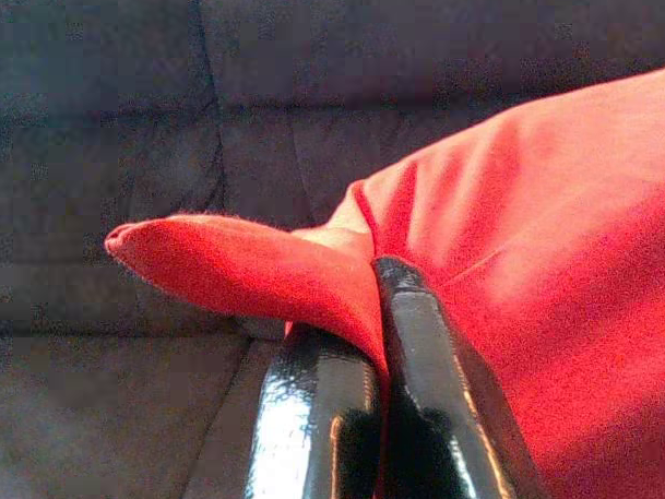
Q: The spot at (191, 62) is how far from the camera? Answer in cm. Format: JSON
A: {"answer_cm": 48.1}
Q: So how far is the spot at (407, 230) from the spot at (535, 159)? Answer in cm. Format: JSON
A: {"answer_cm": 3.9}
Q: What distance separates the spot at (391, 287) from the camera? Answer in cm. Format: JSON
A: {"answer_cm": 7.4}
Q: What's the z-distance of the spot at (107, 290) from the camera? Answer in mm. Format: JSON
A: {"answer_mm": 568}
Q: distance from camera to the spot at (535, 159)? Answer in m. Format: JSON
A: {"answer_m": 0.118}
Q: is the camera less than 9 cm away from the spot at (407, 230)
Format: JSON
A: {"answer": false}
